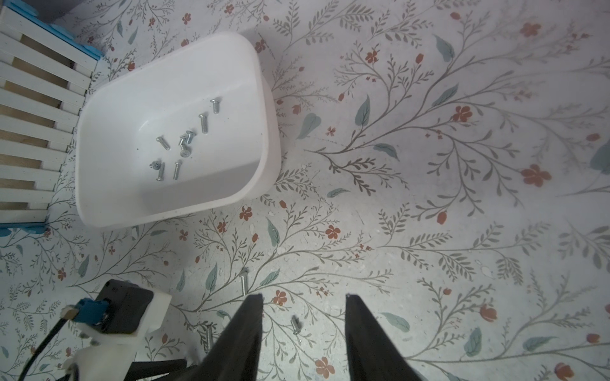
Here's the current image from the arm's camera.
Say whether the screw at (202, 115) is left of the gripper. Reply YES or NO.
YES.
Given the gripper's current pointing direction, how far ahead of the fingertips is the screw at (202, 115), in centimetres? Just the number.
22.4
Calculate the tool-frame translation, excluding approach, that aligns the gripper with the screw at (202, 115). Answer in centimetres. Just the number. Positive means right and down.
[-13.3, -4.1]
